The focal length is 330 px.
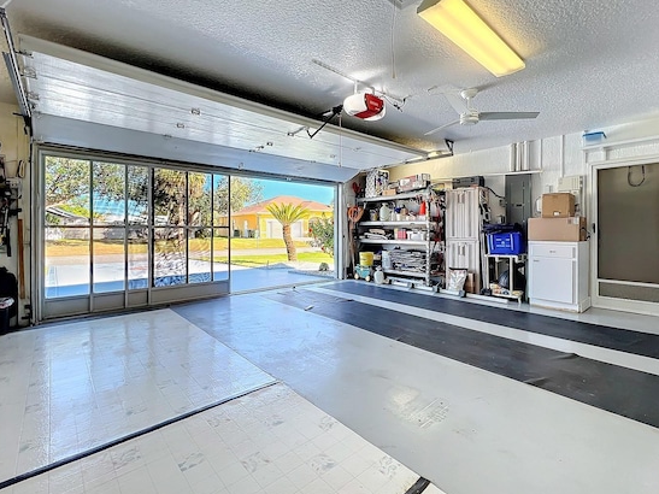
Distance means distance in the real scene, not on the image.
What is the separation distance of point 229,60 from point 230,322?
3325mm

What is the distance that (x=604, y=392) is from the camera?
2602mm

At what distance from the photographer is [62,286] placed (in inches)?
207

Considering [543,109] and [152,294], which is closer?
[543,109]

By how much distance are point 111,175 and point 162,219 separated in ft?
3.34

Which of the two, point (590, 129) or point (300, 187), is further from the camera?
point (300, 187)

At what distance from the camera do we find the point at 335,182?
326 inches

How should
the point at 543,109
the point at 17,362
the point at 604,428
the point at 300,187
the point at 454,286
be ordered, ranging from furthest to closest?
the point at 300,187, the point at 454,286, the point at 543,109, the point at 17,362, the point at 604,428

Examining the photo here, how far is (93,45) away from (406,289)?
6.35m

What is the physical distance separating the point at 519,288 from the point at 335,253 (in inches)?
171

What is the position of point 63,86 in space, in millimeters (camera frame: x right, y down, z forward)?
(-2472, -1505, 3136)

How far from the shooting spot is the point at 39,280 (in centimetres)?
484

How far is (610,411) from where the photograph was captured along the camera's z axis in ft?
7.68

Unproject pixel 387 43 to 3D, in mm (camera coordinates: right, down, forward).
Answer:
(502, -1756, 2767)

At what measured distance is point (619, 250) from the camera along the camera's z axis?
5.01 m

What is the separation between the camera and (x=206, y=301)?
6189 mm

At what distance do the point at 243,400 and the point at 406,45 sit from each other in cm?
321

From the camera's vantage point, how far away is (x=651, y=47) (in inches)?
106

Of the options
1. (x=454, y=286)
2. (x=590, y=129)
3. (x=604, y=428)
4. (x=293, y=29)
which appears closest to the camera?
(x=604, y=428)

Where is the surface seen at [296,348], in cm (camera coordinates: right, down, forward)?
(-35, 111, 373)

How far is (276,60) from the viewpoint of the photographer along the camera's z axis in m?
3.13

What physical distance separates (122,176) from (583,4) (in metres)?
6.19

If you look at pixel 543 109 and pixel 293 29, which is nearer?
pixel 293 29
